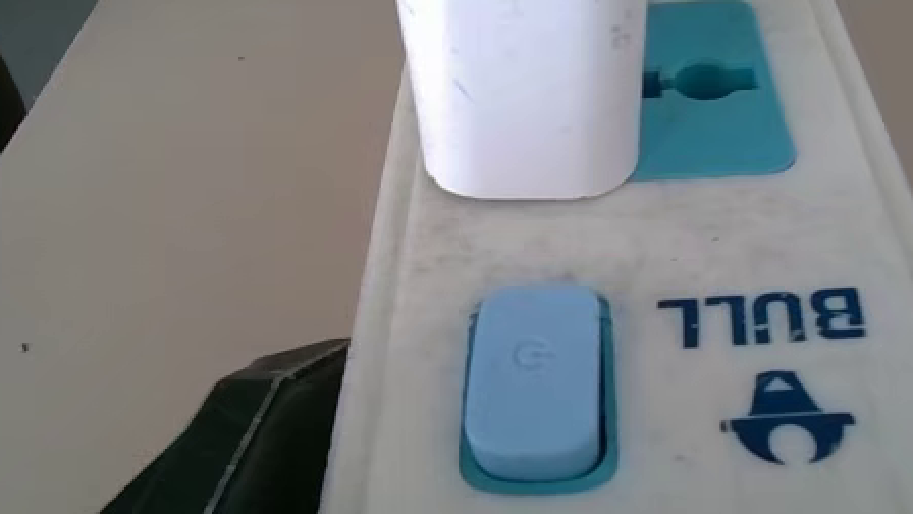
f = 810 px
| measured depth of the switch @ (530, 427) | 2.7in. |
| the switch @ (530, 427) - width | 0.5in. |
